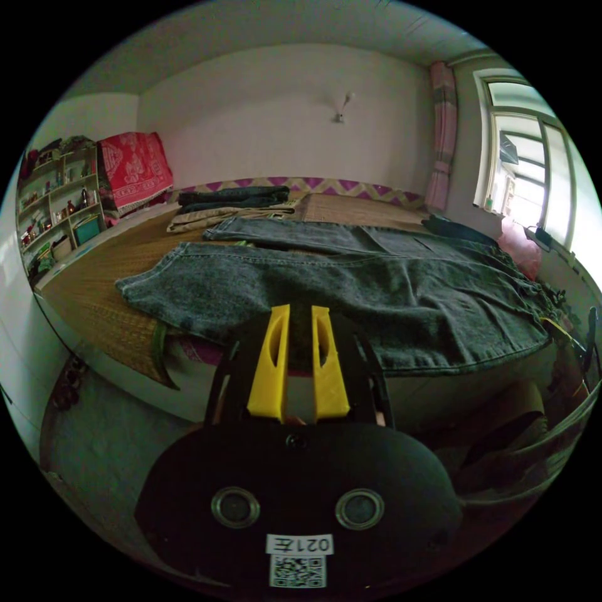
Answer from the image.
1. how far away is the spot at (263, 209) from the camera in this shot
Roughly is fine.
It's roughly 60 cm from the lens.
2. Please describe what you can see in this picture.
A gripper with yellow fingers is in front of a bed where dark gray jeans are spread on a woven mat, with a small pile of folded clothes behind them, a shelf on the left and a bright window on the right.
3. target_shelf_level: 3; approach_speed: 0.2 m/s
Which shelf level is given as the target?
The target shelf level is 3.
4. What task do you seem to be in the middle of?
I seem to be folding trousers on a bed.
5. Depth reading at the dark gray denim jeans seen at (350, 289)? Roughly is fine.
Roughly 26 cm.
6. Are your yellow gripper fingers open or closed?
They are open, with a gap between them.
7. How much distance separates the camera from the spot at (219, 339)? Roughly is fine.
It's 18 cm away.
